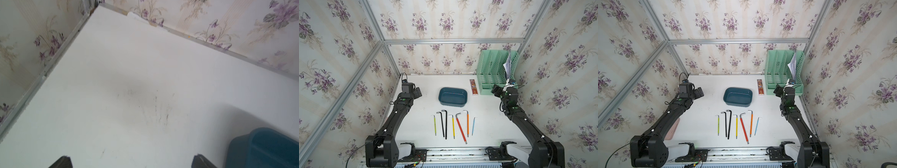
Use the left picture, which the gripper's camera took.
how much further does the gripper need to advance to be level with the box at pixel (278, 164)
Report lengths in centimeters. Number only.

11.6

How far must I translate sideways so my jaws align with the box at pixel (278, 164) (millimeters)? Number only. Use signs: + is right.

317

